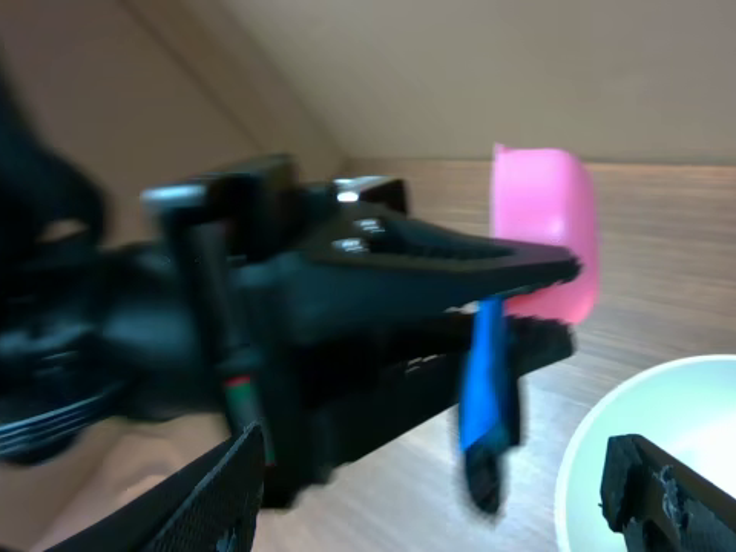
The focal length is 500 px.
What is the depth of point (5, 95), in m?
0.146
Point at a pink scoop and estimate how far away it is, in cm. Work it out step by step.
Position in the image: (543, 198)
Edges: (494, 235), (596, 231)
Span in pixels = √((596 − 494)² + (235 − 231)²) = 102 px
True span ≈ 3.4 cm
Depth = focal length × true span / span in pixels = 500 × 3.4 / 102 = 16.7 cm
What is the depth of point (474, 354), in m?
0.132
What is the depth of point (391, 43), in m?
0.606
